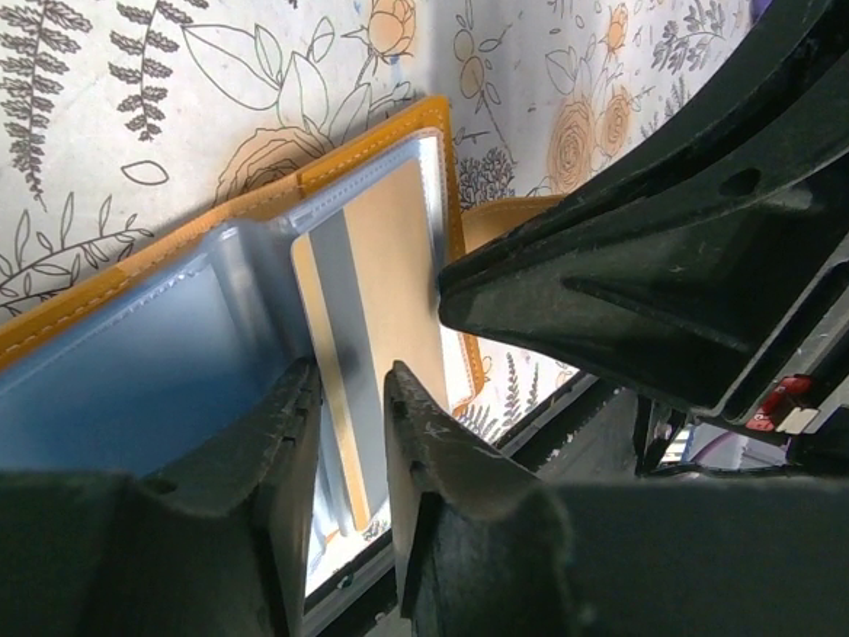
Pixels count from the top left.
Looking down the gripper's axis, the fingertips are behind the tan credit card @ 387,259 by 2.5 cm.
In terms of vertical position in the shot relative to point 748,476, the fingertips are further up.
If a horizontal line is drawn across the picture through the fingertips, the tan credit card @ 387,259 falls above it.
